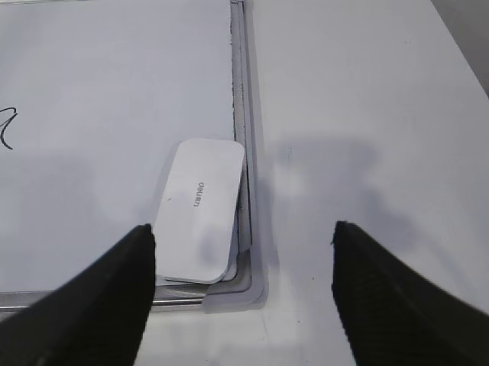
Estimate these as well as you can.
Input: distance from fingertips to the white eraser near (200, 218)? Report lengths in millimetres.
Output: 171
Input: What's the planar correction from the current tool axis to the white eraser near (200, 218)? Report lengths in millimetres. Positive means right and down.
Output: [-30, 81]
